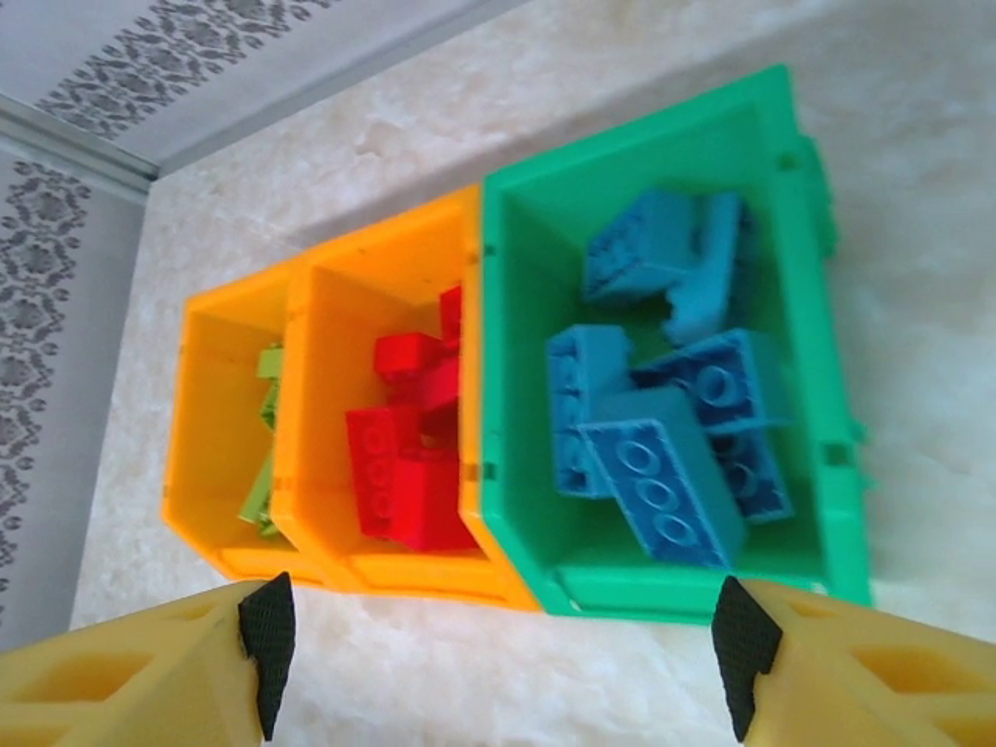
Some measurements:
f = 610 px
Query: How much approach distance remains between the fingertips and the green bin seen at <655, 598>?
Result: about 9.7 cm
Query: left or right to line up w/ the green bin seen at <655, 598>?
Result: right
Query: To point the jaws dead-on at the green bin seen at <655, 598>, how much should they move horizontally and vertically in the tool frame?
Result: 5.7 cm to the right and 9.6 cm down
